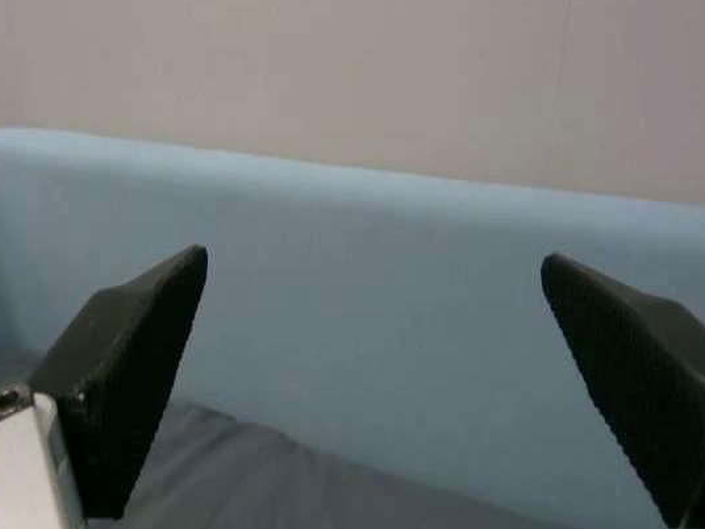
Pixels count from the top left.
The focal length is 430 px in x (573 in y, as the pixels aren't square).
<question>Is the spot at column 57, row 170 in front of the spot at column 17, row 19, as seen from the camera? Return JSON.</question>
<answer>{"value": true}</answer>
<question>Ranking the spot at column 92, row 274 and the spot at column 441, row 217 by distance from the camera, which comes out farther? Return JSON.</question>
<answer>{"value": "spot at column 92, row 274"}</answer>
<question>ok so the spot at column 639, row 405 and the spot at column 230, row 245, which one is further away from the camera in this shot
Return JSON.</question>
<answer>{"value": "spot at column 230, row 245"}</answer>
